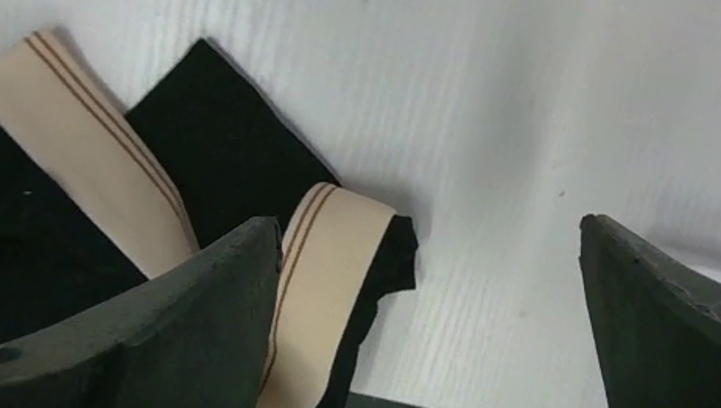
**As seen in the photo, which lies farther from the camera: the spot at x=136, y=355 or the spot at x=676, y=181?
Options: the spot at x=136, y=355 | the spot at x=676, y=181**
the spot at x=676, y=181

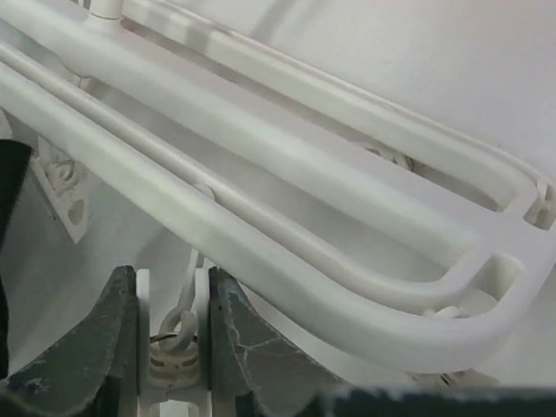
**As seen in the photo, which lies farther from the camera: the spot at x=352, y=379 or the spot at x=502, y=308?
Options: the spot at x=352, y=379 | the spot at x=502, y=308**
the spot at x=352, y=379

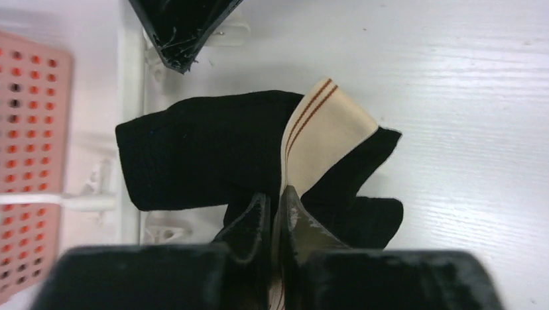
**As seen in the photo, which lies farther from the camera: the spot at x=460, y=57 or the underwear at x=201, y=148?
Options: the underwear at x=201, y=148 | the spot at x=460, y=57**
the spot at x=460, y=57

